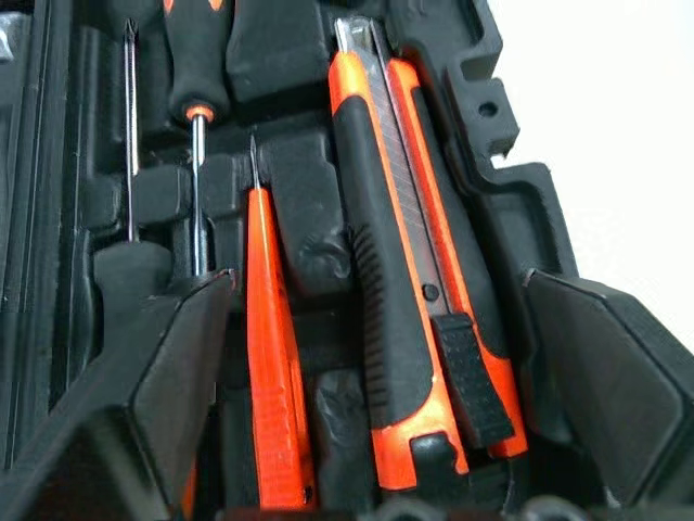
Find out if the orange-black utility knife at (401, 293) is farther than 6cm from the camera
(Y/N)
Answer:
Y
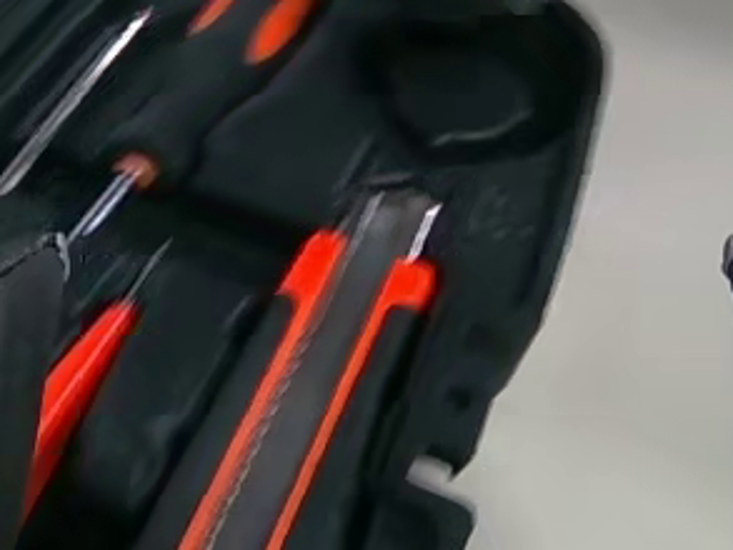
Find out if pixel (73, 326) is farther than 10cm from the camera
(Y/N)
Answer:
Y
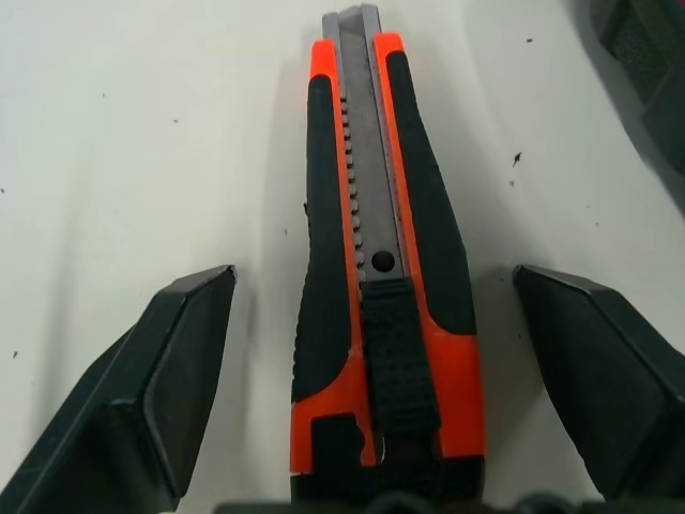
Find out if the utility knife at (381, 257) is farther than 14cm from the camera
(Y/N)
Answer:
N
